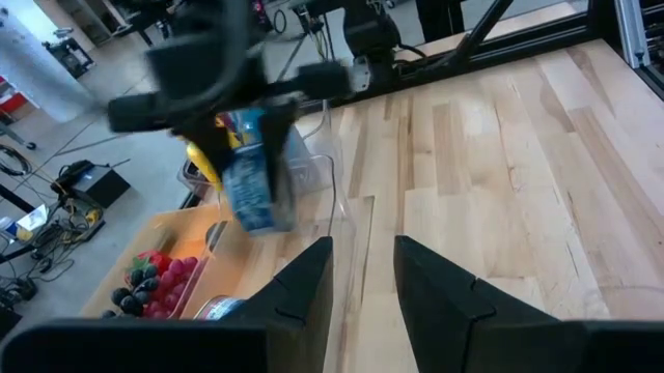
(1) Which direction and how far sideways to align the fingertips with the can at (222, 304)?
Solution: 0.12 m left.
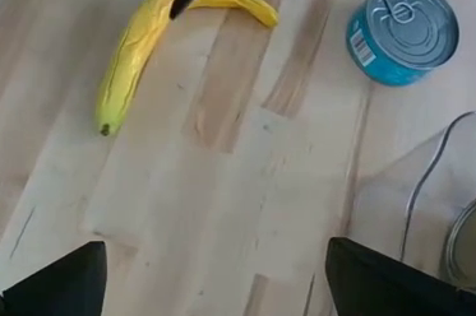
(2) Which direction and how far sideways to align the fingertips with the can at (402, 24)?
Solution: 0.17 m right.
